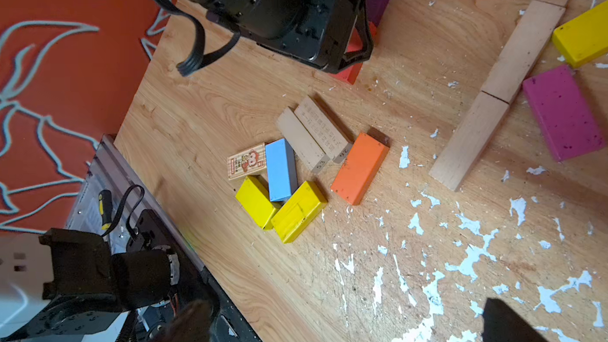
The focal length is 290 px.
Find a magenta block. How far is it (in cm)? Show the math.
Location: (562, 112)
Endpoints: (545, 72), (581, 154)
Span in pixels = sqrt((581 - 545)^2 + (154 - 72)^2) = 90 px
Real span: about 6.0 cm
Distance = focal length * real span / span in pixels = 290 * 6.0 / 90 = 19.3 cm
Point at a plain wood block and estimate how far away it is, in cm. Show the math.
Location: (458, 157)
Endpoints: (455, 131), (483, 149)
Span in pixels = sqrt((483 - 455)^2 + (149 - 131)^2) = 33 px
Real span: about 2.5 cm
Distance = focal length * real span / span in pixels = 290 * 2.5 / 33 = 22.0 cm
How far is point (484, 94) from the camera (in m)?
0.232
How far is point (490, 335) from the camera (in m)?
0.092
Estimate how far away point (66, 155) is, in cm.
49.8
